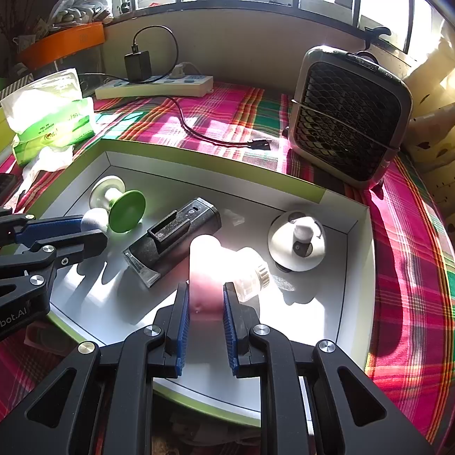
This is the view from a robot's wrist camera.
<question>To wedge a folded napkin into the gap between the pink bottle near column 205, row 276 and the round white gadget near column 295, row 241, which side of the round white gadget near column 295, row 241 should it go against, from the camera's view: left or right?</question>
<answer>left</answer>
<question>Suppose the pink bottle near column 205, row 276 stays put and the round white gadget near column 295, row 241 is blown toward it. Would the round white gadget near column 295, row 241 drift to the right in the photo?</question>
<answer>no</answer>
